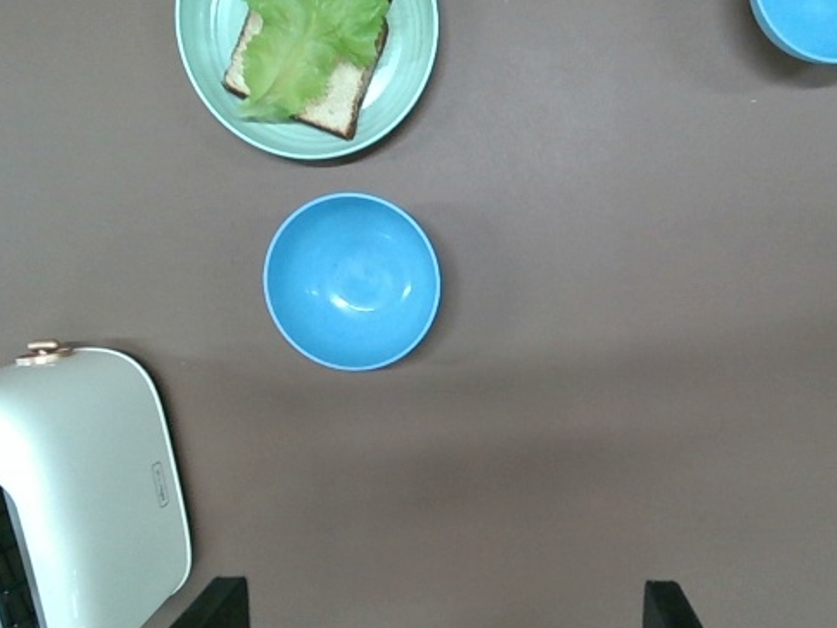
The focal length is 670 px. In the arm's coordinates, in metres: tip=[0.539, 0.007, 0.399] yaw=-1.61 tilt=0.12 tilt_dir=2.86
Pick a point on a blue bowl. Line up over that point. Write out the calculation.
Blue bowl: pixel (351, 264)
Where the gripper would land: (493, 319)
Gap right in the image ≈ -0.116 m
Gap up in the image ≈ 0.049 m
Image right, in the arm's axes = (cos(yaw), sin(yaw)) = (cos(-1.61), sin(-1.61)) = (-0.039, -0.999)
Image up, in the arm's axes = (-sin(yaw), cos(yaw)) = (0.999, -0.039)
Move = gap right × image right + gap up × image up = -0.116 × (-0.039, -0.999) + 0.049 × (0.999, -0.039) = (0.053, 0.114) m
Target = tip + move = (0.539, 0.007) + (0.053, 0.114) = (0.592, 0.121) m
Length of the move = √(0.053² + 0.114²) = 0.126 m
Lined up before the move (within 0.02 m)? 0.126 ≥ 0.02, so no
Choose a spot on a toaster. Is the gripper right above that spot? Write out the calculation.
Toaster: pixel (59, 494)
Where the gripper would land: (493, 319)
Gap right in the image ≈ -0.282 m
Gap up in the image ≈ -0.085 m
Image right, in the arm's axes = (cos(yaw), sin(yaw)) = (cos(-1.61), sin(-1.61)) = (-0.039, -0.999)
Image up, in the arm's axes = (-sin(yaw), cos(yaw)) = (0.999, -0.039)
Move = gap right × image right + gap up × image up = -0.282 × (-0.039, -0.999) + (-0.085) × (0.999, -0.039) = (-0.074, 0.285) m
Target = tip + move = (0.539, 0.007) + (-0.074, 0.285) = (0.465, 0.292) m
Length of the move = √((-0.074)² + 0.285²) = 0.294 m
Lined up (within 0.02 m)? 0.294 ≥ 0.02, so no
